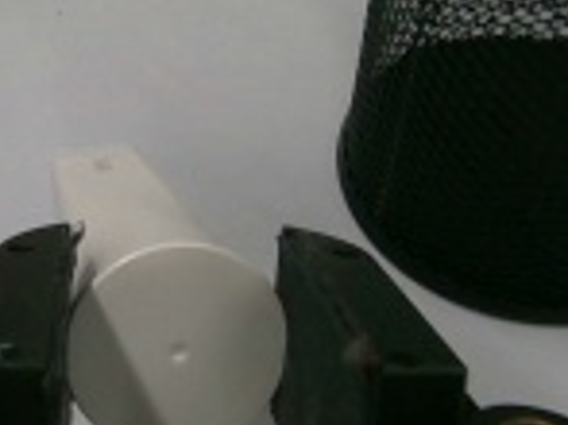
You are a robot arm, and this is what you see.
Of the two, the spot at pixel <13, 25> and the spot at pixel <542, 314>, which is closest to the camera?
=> the spot at pixel <542, 314>
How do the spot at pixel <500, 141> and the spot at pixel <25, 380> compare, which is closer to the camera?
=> the spot at pixel <25, 380>
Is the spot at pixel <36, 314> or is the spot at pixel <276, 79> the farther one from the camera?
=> the spot at pixel <276, 79>
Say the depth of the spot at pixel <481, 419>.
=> 0.075 meters
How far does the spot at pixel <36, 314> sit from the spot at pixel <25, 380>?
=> 0.010 meters
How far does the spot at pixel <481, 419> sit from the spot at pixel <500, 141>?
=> 0.092 meters
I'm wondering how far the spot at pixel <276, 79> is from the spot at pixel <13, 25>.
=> 0.080 meters
